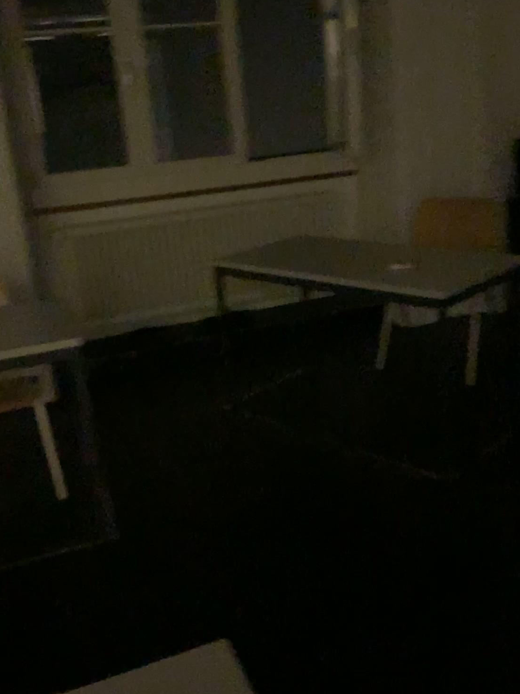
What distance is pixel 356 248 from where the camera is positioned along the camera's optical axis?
339 centimetres

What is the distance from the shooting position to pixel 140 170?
14.1 feet

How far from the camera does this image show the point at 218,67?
168 inches

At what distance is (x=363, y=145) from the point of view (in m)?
4.41

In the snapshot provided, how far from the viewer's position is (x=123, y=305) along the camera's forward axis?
14.2 ft

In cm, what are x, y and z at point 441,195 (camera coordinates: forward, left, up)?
(443, -108, 90)

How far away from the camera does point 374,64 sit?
4.18 meters

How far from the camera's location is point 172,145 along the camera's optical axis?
432 cm

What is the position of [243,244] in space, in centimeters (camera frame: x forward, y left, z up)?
(443, 10, 60)

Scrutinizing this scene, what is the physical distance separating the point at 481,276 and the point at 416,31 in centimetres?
193

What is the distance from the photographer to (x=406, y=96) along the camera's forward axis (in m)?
4.19

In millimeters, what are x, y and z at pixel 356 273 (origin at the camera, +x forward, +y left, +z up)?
(2958, -380, 290)

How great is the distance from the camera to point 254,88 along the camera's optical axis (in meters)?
4.36
